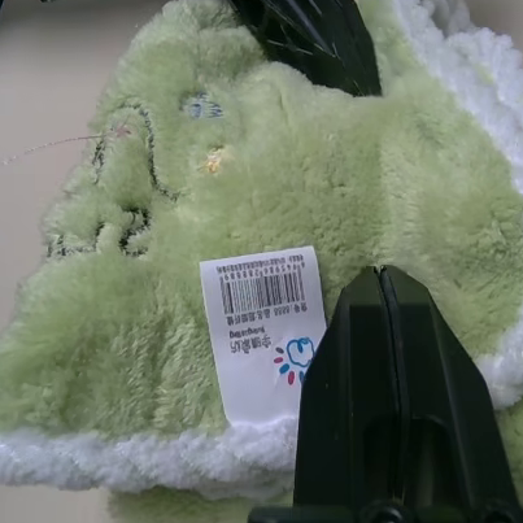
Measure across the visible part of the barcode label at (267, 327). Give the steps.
True span ≈ 3.9 cm
Opposite edges: (257, 253), (280, 417)
Span in the image = √((280 − 257)² + (417 − 253)²) = 166 px
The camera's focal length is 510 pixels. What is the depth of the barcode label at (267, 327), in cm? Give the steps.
Depth = focal length × true span ÷ span in the image = 510 × 3.9 ÷ 166 = 12.0 cm
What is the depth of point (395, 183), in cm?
12.7
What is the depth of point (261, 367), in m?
0.113
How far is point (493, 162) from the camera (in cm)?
11.4
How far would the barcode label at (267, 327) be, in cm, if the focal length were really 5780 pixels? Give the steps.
Depth = focal length × true span ÷ span in the image = 5780 × 3.9 ÷ 166 = 135.8 cm
